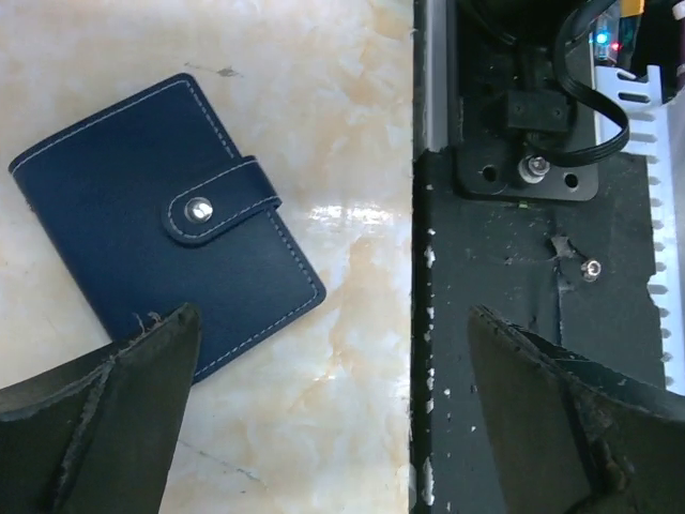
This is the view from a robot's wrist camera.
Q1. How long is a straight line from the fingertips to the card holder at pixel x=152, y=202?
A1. 0.082 metres

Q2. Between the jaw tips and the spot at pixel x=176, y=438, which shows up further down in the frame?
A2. the spot at pixel x=176, y=438

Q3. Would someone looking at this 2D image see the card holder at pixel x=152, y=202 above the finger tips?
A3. yes

